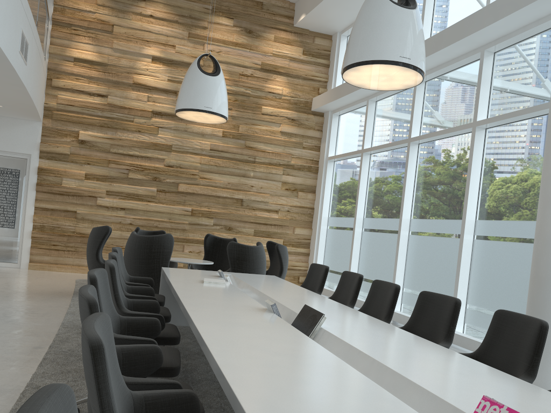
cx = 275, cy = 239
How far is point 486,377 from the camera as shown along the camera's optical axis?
2.35 metres

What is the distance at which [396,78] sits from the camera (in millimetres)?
5054

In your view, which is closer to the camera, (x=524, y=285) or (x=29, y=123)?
(x=524, y=285)

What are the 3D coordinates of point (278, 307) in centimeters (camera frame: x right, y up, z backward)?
(2, -58, -402)

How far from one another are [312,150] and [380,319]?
25.0 ft

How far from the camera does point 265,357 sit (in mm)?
2278

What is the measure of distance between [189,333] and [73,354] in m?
1.54

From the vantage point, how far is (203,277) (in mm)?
5345

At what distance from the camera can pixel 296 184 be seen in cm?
1140

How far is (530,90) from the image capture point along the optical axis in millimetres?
6144

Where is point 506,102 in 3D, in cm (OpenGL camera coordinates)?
(316, 188, -653)

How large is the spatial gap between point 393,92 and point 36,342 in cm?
744

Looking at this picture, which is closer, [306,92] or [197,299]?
[197,299]

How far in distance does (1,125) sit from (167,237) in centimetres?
570

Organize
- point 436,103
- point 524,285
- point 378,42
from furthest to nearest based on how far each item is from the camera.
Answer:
1. point 436,103
2. point 524,285
3. point 378,42

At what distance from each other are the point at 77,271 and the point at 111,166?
2370 millimetres

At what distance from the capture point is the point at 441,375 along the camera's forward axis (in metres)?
2.29

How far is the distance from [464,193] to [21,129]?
8660 millimetres

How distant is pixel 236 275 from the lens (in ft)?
19.5

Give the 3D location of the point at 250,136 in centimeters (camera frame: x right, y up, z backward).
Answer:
(-58, 238, -1102)

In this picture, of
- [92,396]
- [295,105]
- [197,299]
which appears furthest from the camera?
[295,105]

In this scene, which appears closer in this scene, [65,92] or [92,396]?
[92,396]

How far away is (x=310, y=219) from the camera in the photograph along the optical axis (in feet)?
37.8
